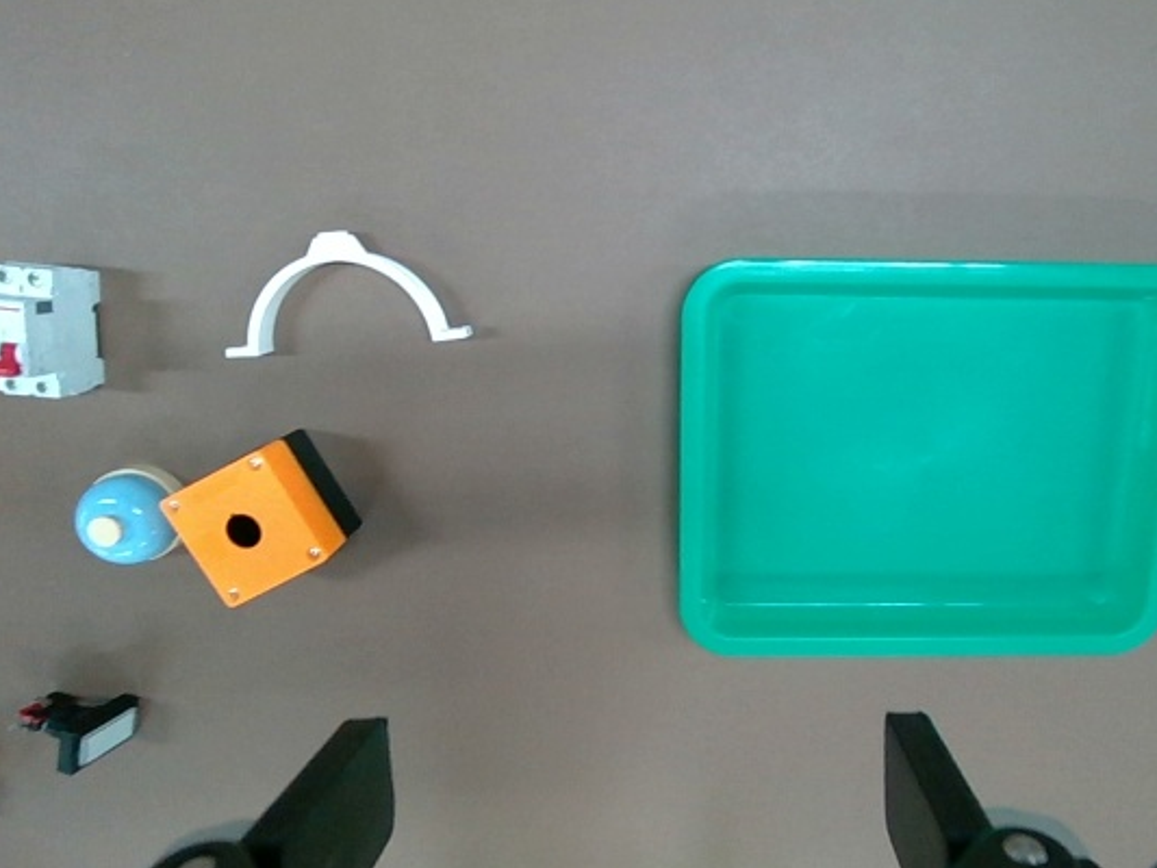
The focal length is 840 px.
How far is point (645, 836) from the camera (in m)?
0.626
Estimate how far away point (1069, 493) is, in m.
0.572
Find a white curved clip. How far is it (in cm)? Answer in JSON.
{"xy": [333, 248], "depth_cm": 51.1}
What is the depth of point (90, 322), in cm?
52.0
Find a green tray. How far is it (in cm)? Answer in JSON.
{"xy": [936, 463], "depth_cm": 56.6}
